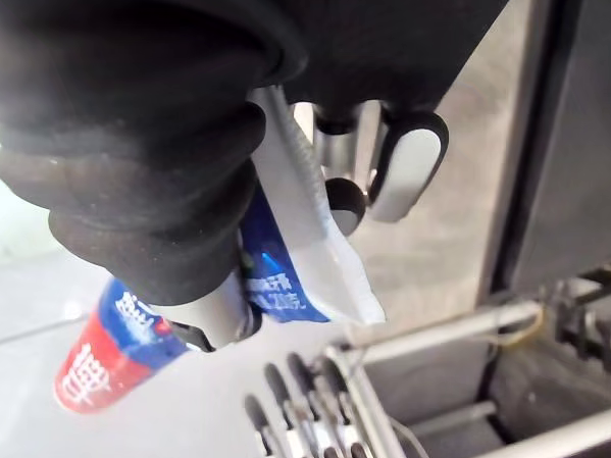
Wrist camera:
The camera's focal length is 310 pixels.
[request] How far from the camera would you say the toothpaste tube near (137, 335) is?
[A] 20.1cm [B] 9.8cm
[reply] [B] 9.8cm
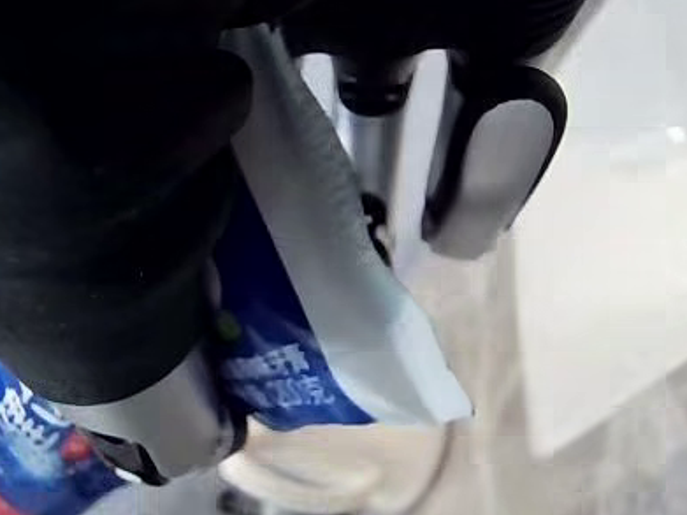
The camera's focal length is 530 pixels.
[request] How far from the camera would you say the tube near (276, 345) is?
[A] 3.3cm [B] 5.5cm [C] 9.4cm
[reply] [C] 9.4cm
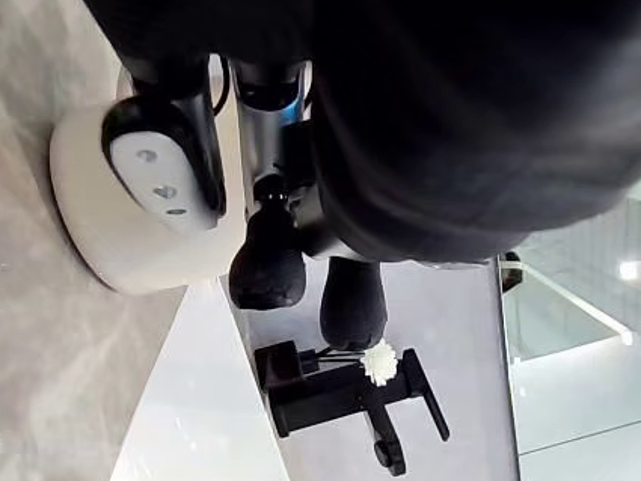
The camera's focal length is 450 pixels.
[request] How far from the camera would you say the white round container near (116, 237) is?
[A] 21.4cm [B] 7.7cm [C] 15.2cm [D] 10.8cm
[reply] [C] 15.2cm
